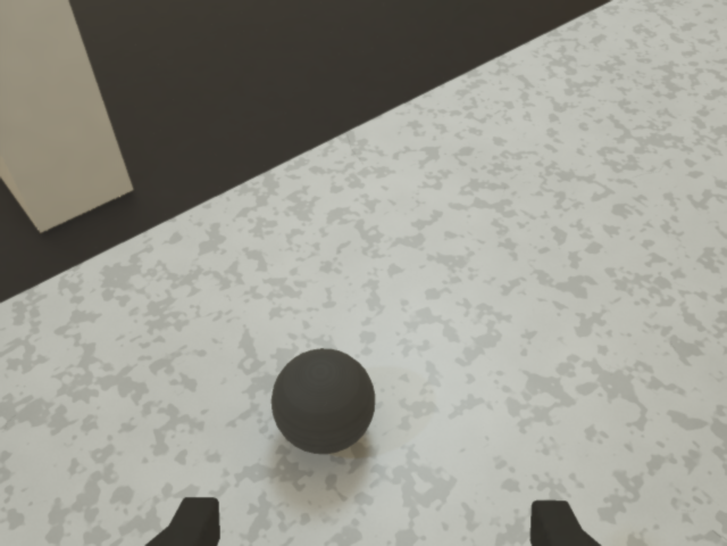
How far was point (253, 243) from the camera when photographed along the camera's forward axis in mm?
351

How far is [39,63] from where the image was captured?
1.385 metres

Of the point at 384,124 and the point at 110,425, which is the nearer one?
the point at 110,425

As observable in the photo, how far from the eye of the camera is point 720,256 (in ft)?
1.115

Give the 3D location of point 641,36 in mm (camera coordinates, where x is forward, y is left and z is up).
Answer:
(481, -193, 164)

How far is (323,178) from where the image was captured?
15.14 inches

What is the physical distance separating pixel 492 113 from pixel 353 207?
0.119 m

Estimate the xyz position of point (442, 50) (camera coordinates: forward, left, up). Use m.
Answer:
(2.134, -0.243, 0.685)

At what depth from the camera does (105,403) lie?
0.289 meters

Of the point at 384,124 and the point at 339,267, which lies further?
the point at 384,124

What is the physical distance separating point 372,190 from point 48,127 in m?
1.317

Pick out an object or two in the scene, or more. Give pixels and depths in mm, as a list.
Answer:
- ball (323,400): 245 mm

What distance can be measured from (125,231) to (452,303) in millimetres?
1429

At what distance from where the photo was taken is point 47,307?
32.4cm

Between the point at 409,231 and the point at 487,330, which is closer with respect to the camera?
the point at 487,330

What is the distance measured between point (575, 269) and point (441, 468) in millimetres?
126

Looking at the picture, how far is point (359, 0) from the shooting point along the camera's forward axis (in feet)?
7.745

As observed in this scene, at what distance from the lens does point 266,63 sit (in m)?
2.101
